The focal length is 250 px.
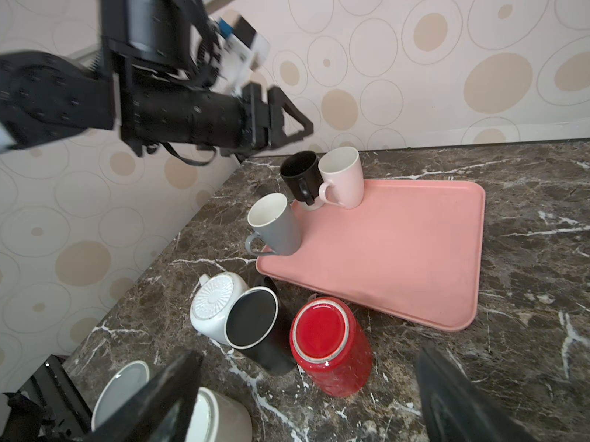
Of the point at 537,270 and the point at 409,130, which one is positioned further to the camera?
the point at 409,130

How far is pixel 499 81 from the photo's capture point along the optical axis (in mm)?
447

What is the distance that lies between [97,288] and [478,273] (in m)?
0.827

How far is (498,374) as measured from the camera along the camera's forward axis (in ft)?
0.860

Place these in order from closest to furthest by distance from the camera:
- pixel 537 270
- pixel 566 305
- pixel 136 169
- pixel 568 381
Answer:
pixel 568 381, pixel 566 305, pixel 537 270, pixel 136 169

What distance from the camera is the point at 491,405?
63 millimetres

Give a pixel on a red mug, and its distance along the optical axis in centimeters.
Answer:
(331, 344), 27.2 centimeters

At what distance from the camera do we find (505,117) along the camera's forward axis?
47.8 centimetres

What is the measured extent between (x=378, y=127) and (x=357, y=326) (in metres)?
0.505

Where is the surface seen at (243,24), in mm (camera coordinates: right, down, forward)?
(-61, -218, 296)

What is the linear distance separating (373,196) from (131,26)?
444mm

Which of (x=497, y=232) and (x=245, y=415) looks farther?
(x=497, y=232)

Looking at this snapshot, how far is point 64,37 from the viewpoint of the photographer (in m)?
0.568

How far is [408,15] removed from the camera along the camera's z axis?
17.66 inches

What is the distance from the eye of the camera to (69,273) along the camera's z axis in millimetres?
609

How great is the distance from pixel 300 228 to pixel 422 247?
0.247 metres

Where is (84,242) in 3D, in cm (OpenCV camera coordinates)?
(-50.9, 4.8, 62.6)

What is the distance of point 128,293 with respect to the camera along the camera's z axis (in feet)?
2.114
